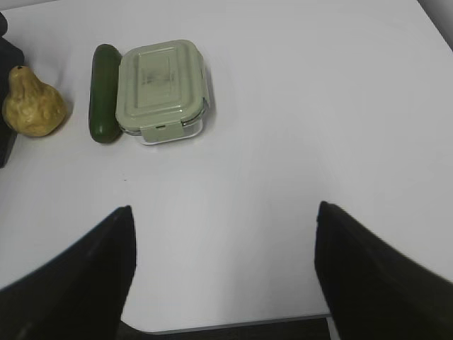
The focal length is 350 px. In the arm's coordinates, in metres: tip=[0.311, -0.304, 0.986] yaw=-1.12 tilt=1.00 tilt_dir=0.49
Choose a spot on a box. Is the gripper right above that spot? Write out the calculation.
Box: at (161, 91)
Where the gripper would land: (234, 322)
Gap right in the image ≈ -0.077 m
Gap up in the image ≈ 0.236 m
Image right, in the arm's axes = (cos(yaw), sin(yaw)) = (cos(-1.12), sin(-1.12)) = (0.436, -0.900)
Image up, in the arm's axes = (-sin(yaw), cos(yaw)) = (0.900, 0.436)
Move = gap right × image right + gap up × image up = -0.077 × (0.436, -0.900) + 0.236 × (0.900, 0.436) = (0.179, 0.172) m
Target = tip + move = (0.311, -0.304) + (0.179, 0.172) = (0.490, -0.132) m
Distance to move = √(0.179² + 0.172²) = 0.248 m
Lined up (within 0.02 m)? 0.248 ≥ 0.02, so no
